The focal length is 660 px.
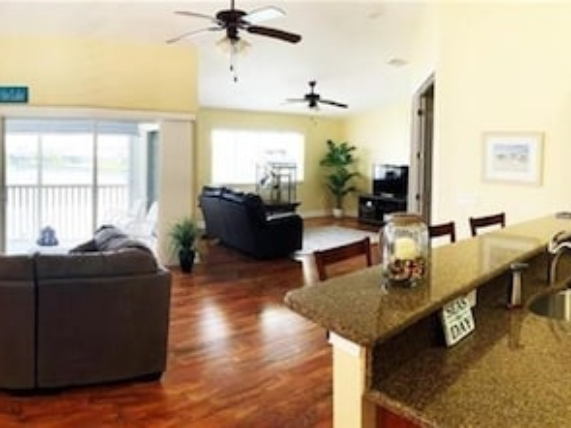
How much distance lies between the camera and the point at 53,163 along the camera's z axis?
825 cm

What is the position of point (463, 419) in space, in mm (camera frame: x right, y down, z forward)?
(373, 429, 1337)

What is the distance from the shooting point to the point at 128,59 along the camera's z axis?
749cm

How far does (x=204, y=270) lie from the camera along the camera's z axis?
7.62 meters

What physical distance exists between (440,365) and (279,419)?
1.89 m

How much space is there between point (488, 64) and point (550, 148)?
0.79m

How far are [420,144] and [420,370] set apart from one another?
17.6ft

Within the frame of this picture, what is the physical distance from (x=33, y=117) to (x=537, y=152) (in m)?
5.41

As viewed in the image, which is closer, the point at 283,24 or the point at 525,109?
the point at 525,109

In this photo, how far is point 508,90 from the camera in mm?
4756

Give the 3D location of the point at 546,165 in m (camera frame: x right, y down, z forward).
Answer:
(1.92, -0.36, 4.64)

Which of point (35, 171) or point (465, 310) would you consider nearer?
point (465, 310)

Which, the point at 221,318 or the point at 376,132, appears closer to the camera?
the point at 221,318

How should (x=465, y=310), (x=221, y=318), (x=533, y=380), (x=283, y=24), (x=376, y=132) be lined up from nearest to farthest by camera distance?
(x=533, y=380) < (x=465, y=310) < (x=221, y=318) < (x=283, y=24) < (x=376, y=132)

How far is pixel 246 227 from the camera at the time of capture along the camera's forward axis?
8340mm

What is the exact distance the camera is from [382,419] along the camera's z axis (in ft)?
5.05

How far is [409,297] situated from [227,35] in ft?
12.0

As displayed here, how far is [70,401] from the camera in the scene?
3.72m

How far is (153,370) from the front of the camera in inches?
157

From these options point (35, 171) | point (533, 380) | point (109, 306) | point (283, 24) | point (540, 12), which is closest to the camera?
point (533, 380)

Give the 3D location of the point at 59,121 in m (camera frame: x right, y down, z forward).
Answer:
(-2.50, -1.04, 7.73)

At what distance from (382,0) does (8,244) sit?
515 cm

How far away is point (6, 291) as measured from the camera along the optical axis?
3739 mm
